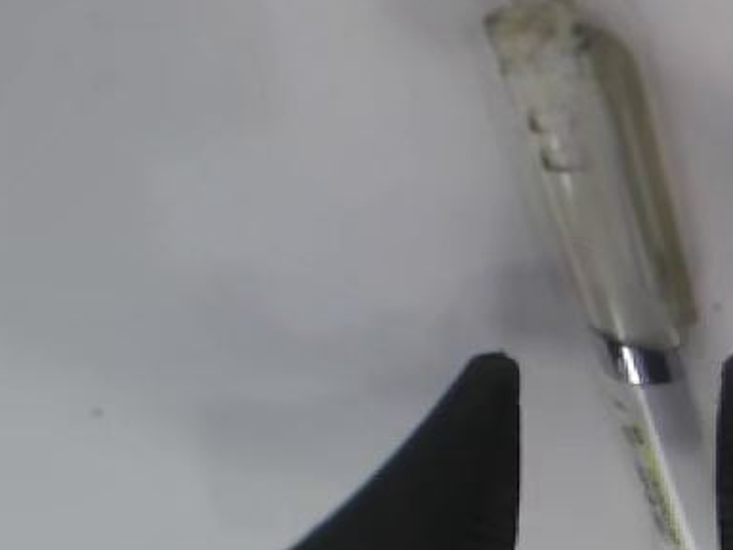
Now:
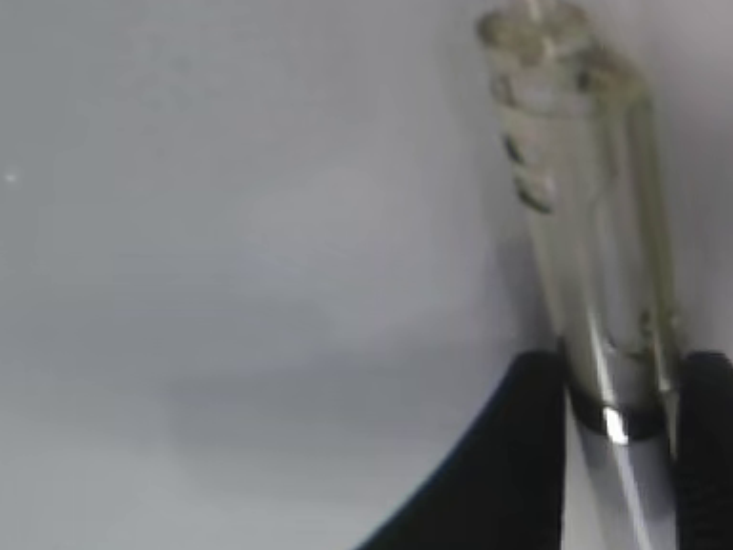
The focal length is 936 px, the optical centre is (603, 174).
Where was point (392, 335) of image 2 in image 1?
[481, 241]
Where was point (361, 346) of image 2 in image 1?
[450, 248]
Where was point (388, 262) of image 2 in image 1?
[496, 168]
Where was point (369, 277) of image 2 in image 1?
[475, 180]
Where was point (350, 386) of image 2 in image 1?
[428, 286]
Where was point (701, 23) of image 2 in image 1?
out of view
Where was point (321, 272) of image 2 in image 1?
[432, 166]
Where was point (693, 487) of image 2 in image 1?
on the gripper
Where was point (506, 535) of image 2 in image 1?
on the gripper
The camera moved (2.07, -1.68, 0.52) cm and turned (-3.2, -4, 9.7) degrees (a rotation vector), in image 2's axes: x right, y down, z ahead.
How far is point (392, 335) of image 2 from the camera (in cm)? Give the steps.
In image 1: (481, 241)
Lens distortion: small
With the camera's turn undone = (481, 241) rotated by (3.2, 4, -9.7) degrees = (555, 202)
Disparity in x = 555 - 392 = 163 px
Pixels from centre = 555 - 603 = -48 px
Depth = (focal length * move right - pixels from centre * move ahead) / disparity = (936 * 2.07 - (-48) * 0.52) / 163 = (1937.52 - (-24.96)) / 163 = 1962.48 / 163 = 12.0 cm
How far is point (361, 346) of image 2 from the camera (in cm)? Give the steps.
In image 1: (450, 248)
Lens distortion: small
With the camera's turn undone = (450, 248) rotated by (3.2, 4, -9.7) degrees = (527, 214)
Disparity in x = 527 - 361 = 166 px
Pixels from centre = 527 - 603 = -76 px
Depth = (focal length * move right - pixels from centre * move ahead) / disparity = (936 * 2.07 - (-76) * 0.52) / 166 = (1937.52 - (-39.52)) / 166 = 1977.04 / 166 = 11.9 cm
